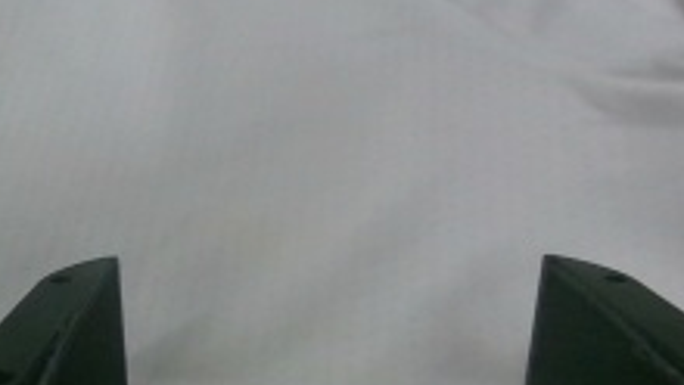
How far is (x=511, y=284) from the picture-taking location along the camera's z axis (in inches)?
4.98

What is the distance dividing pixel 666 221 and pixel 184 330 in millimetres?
93

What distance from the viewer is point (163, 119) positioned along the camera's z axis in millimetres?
145

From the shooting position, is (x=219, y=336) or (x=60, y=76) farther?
(x=60, y=76)

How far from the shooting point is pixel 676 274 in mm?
129

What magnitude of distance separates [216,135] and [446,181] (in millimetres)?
48

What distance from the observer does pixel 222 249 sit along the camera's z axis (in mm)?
127

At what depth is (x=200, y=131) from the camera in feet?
0.469

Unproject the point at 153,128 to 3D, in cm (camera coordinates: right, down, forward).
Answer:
(-4.0, -1.4, 14.3)

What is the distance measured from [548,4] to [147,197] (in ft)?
0.343

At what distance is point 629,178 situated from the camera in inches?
5.59

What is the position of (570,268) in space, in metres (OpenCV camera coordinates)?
(0.029, 0.010, 0.090)

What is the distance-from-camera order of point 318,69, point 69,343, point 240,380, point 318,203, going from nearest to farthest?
point 69,343 → point 240,380 → point 318,203 → point 318,69

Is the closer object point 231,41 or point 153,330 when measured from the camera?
point 153,330

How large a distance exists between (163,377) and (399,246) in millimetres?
50

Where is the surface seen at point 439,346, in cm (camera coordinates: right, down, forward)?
(1.7, 2.7, 11.8)

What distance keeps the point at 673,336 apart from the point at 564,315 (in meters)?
0.015

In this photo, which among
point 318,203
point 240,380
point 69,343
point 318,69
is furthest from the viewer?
point 318,69

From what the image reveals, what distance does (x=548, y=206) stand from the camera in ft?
0.450

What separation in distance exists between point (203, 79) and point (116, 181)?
0.032 metres

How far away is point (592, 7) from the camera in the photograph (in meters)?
0.170

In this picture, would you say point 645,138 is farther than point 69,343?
Yes

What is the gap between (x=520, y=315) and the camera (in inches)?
4.84
